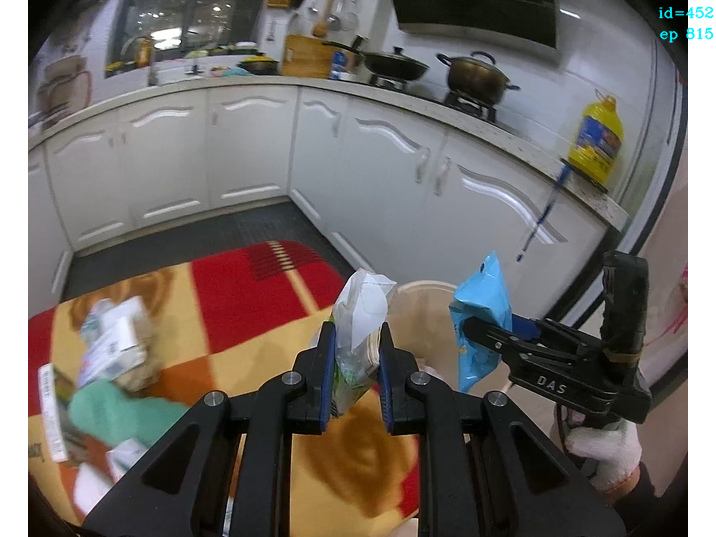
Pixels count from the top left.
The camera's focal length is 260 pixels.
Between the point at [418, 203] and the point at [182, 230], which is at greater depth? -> the point at [182, 230]
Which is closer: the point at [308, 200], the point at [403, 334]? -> the point at [403, 334]
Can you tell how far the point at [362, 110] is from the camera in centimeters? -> 76.3 cm
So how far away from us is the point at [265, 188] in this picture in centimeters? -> 132.1 cm
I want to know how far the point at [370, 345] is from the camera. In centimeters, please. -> 11.4 cm
